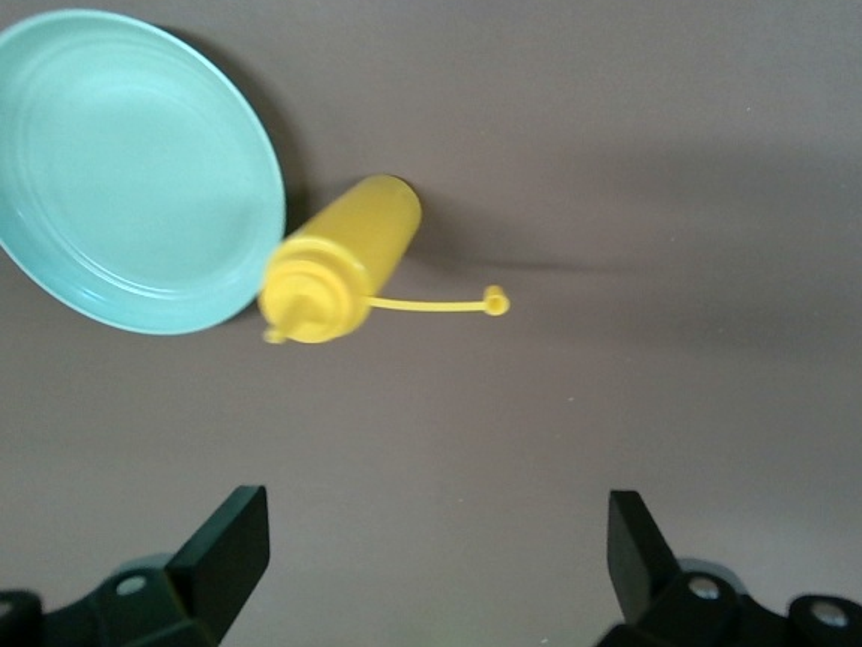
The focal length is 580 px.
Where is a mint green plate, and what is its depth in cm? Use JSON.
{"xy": [144, 205], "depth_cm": 37.8}
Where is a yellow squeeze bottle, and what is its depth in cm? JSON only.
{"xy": [326, 273], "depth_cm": 23.4}
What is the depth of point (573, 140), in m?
0.350
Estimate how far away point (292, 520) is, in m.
0.487
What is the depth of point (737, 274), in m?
0.378
